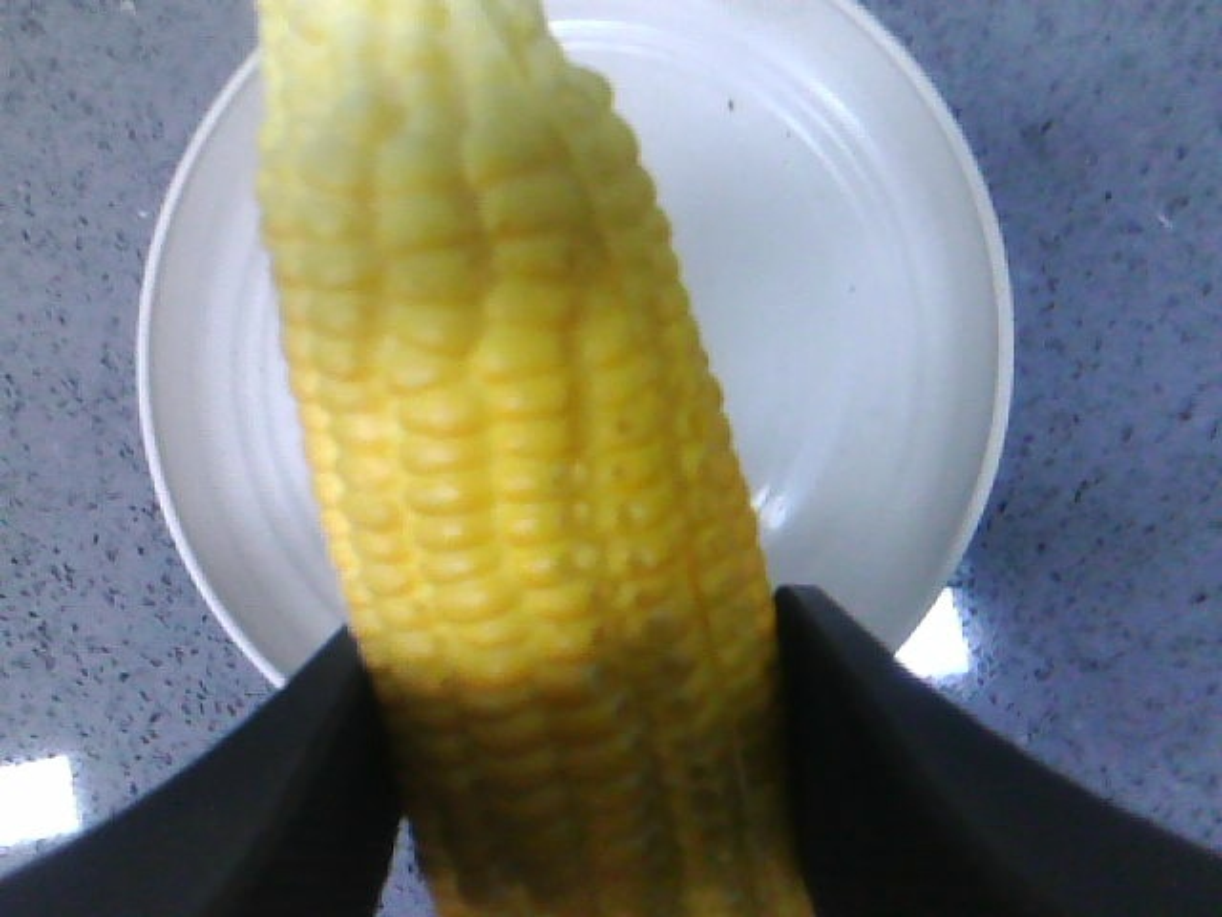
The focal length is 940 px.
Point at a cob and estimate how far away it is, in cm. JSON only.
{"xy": [531, 491], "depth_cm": 8.7}
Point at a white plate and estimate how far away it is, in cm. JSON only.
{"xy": [825, 195], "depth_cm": 22.0}
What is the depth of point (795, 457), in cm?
22.1
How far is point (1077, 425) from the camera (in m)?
0.218
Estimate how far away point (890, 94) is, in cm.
20.6
